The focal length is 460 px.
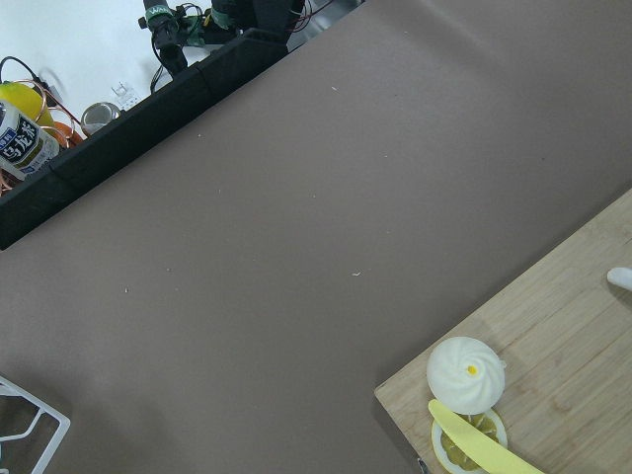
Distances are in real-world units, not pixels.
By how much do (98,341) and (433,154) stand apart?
381 mm

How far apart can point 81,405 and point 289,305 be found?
8.43 inches

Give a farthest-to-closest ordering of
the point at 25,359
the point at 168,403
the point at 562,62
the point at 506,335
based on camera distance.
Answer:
the point at 562,62, the point at 25,359, the point at 168,403, the point at 506,335

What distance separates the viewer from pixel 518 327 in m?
0.387

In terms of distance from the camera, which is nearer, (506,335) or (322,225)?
(506,335)

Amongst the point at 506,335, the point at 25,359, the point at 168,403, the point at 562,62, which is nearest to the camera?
the point at 506,335

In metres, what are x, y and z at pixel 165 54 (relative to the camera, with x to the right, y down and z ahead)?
(-0.198, -0.243, 0.603)

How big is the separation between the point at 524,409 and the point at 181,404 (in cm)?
29.2

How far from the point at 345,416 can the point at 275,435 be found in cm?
6.3

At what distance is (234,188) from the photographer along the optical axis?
1.598ft

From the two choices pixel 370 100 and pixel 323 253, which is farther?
pixel 370 100

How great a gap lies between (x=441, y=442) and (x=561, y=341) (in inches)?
5.12

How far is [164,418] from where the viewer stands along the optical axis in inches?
16.24

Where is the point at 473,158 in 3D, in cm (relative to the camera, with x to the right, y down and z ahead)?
(15.8, -8.2, 46.4)

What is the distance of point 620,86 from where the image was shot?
47.1cm

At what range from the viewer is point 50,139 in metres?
0.515

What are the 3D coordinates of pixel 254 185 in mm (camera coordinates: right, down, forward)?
(-66, -58, 485)

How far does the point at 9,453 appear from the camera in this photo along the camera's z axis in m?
0.415

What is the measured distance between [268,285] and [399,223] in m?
0.142

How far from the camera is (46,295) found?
0.471 meters

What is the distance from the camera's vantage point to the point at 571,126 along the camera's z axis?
462mm

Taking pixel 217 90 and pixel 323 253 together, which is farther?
pixel 217 90

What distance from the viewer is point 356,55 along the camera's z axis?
1.730ft
